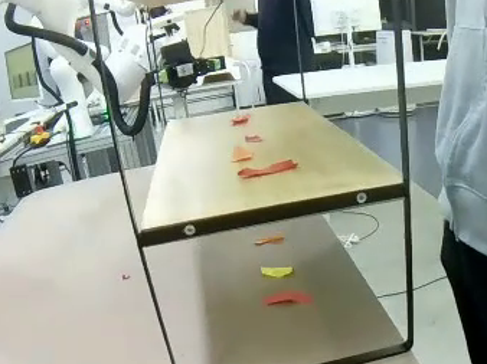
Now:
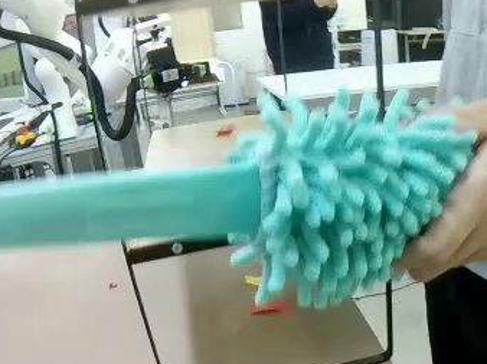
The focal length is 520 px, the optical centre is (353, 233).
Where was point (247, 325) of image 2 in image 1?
[262, 315]
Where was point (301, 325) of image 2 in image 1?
[319, 316]
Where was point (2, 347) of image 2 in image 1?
[11, 339]
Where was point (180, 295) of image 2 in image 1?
[194, 287]
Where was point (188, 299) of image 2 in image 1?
[202, 291]
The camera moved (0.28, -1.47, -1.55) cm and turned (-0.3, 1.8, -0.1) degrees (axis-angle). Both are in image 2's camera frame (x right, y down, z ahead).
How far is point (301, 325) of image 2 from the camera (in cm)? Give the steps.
In image 1: (319, 316)
Lens distortion: small
With the camera's turn undone = (319, 316) rotated by (0.3, -1.8, 0.1) degrees = (302, 313)
Parallax in y = 313 − 325 = -12 px
Pixels from centre = 313 − 233 = 80 px
Depth = (focal length × move down − pixels from centre × move ahead) ÷ parallax = (520 × (-1.47) − 80 × (-1.55)) ÷ (-12) = (-764.4 − (-124)) ÷ (-12) = -640.4 ÷ (-12) = 53.4 cm
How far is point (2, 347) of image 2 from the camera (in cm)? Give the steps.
In image 1: (11, 339)
Lens distortion: too large to triangulate
Depth ≈ 51.2 cm
